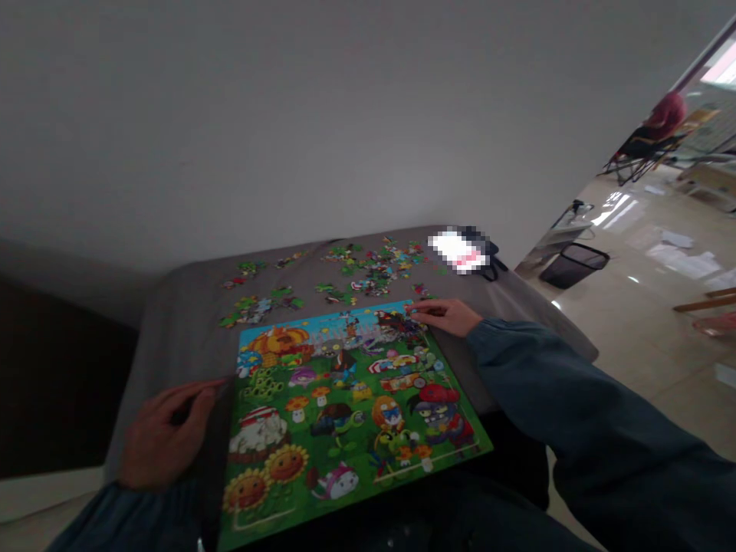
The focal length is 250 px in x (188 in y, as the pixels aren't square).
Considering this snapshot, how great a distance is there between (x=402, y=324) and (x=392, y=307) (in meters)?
0.048

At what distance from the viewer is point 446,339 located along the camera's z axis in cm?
39.9

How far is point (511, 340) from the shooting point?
31.0 cm

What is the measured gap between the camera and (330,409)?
1.094 ft

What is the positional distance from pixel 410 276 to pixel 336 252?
189 mm

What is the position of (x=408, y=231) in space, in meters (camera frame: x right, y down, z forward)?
(0.108, -0.151, 0.623)

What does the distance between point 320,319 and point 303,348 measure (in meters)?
0.069

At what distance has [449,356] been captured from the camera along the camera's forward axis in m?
0.378

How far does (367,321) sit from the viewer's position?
0.440 metres

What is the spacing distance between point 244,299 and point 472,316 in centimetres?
40.5

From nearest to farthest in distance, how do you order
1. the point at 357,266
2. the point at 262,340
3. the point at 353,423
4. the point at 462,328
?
1. the point at 353,423
2. the point at 462,328
3. the point at 262,340
4. the point at 357,266

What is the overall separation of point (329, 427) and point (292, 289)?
0.300m

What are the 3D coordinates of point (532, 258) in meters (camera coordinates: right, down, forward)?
(1.407, -0.198, 1.933)

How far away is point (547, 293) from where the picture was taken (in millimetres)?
1382

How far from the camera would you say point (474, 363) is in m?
0.355

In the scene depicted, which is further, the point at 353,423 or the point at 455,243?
the point at 455,243

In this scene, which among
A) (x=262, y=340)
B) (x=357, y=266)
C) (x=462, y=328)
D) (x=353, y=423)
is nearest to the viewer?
(x=353, y=423)

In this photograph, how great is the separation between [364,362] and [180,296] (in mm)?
382

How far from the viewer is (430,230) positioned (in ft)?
2.020

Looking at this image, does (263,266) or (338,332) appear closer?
(338,332)

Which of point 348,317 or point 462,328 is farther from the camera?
point 348,317

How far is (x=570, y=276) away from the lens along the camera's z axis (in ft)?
4.235

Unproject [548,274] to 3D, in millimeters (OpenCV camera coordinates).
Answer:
(1175, -12, 1453)
